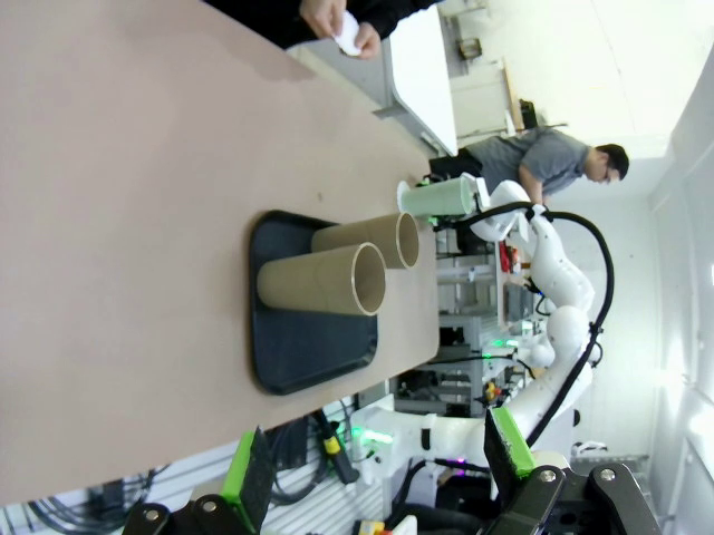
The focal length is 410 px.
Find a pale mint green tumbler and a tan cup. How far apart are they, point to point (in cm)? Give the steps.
Pale mint green tumbler: at (450, 197), depth ≈ 92.1 cm
Tan cup: at (338, 281), depth ≈ 45.7 cm
Difference in the image plane ≈ 30.3 cm
Depth difference = 92.1 - 45.7 = 46.4 cm
Straight-line distance = √(difference in the image plane² + depth difference²) = √(30.3² + 46.4²) = 55.4 cm
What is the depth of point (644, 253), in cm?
384.8
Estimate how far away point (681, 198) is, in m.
2.750
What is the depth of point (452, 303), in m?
3.422
